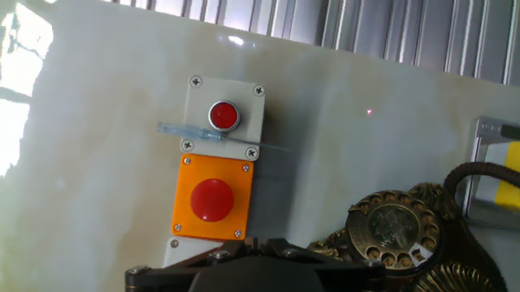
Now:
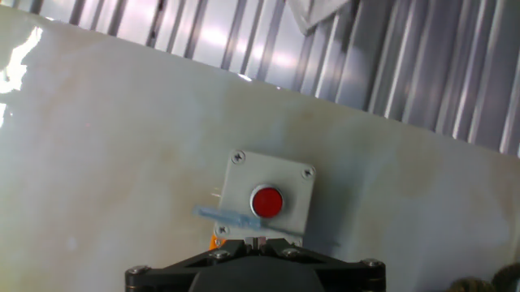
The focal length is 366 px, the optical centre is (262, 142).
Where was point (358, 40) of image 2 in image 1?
out of view
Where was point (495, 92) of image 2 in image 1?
[436, 18]
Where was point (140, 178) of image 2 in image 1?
[118, 119]
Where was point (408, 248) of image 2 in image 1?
[364, 164]
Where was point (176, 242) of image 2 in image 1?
[156, 173]
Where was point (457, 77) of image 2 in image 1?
[400, 7]
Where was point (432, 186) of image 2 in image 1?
[383, 107]
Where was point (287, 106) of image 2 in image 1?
[245, 45]
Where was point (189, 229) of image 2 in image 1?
[166, 161]
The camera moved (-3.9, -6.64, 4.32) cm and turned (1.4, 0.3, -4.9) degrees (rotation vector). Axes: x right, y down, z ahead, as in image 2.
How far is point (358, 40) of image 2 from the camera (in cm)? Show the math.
In image 1: out of view, so can't triangulate
Depth by eye ≈ 40.2 cm
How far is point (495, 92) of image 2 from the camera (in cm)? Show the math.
In image 1: (436, 18)
Lens distortion: small
Corrected for the turn = (436, 18) rotated by (-1.4, -0.3, 4.9) degrees = (442, 43)
Disparity in x = 442 − 495 = -53 px
Pixels from centre = 442 − 262 = 180 px
Depth = (focal length × move right − pixels from centre × move ahead) / disparity = (366 × (-3.9) − 180 × 4.32) / (-53) = (-1427.4 − 777.6) / (-53) = -2205 / (-53) = 41.6 cm
